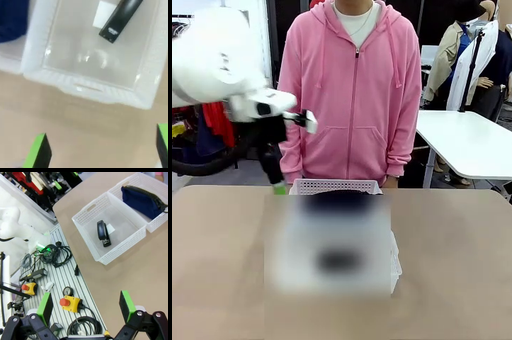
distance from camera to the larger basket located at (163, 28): 12 inches
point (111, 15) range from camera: 13 inches
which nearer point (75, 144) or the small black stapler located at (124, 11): The small black stapler located at (124, 11)
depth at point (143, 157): 16 inches
